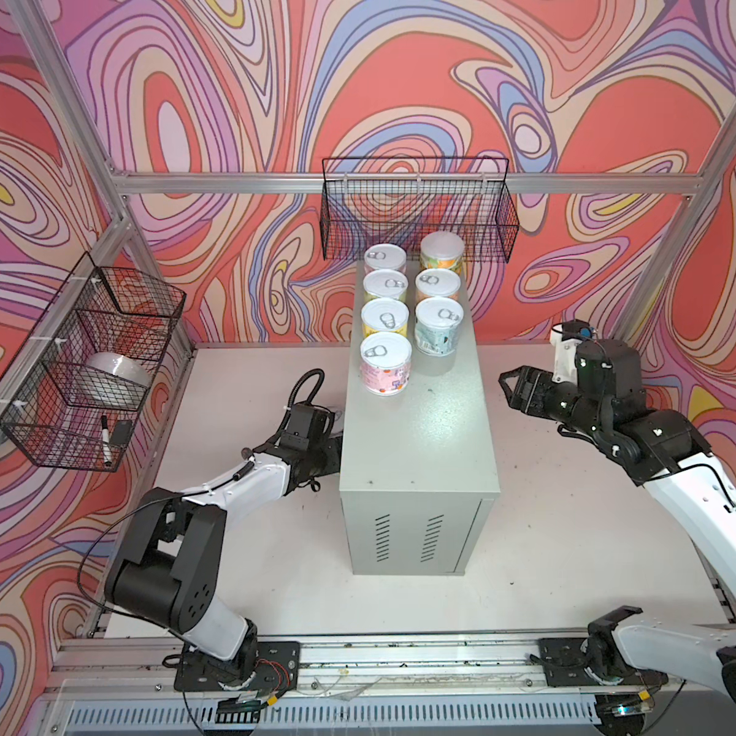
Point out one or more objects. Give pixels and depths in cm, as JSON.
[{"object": "yellow can", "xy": [378, 314], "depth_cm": 70.6}, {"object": "teal can", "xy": [438, 320], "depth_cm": 70.4}, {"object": "orange green lidded can", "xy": [444, 249], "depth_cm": 78.3}, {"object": "pink labelled can", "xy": [381, 256], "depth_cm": 80.7}, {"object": "orange red labelled can", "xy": [432, 282], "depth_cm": 76.2}, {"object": "white grey can", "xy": [386, 357], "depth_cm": 65.3}]
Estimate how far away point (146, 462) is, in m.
1.05
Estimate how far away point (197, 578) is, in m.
0.45
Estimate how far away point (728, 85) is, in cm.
81.2
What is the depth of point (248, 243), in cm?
104.9
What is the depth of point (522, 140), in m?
0.89
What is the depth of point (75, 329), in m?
0.78
